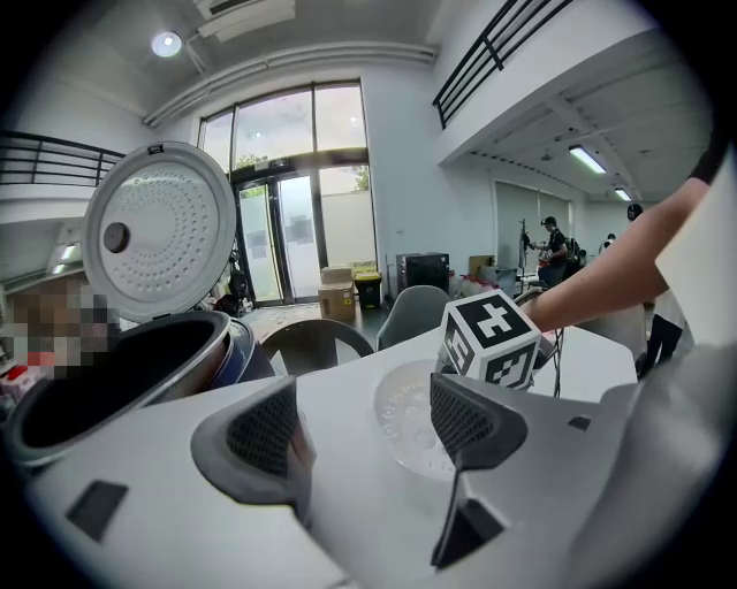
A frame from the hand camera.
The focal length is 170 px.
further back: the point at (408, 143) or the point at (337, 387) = point at (408, 143)
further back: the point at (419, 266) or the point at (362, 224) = point at (362, 224)
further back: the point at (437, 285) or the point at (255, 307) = point at (255, 307)
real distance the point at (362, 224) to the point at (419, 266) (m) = 1.56
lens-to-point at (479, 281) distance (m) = 2.54
